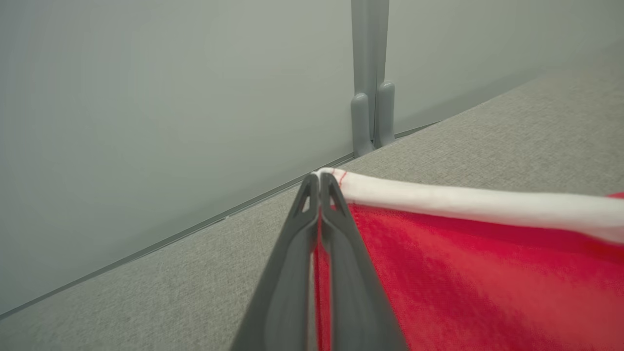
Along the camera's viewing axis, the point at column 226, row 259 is 0.161 m out.
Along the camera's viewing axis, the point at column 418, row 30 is 0.445 m out.
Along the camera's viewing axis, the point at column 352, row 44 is 0.411 m out.
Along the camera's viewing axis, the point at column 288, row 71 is 0.396 m out.
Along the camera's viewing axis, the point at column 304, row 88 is 0.427 m out.
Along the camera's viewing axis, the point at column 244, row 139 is 0.445 m out.
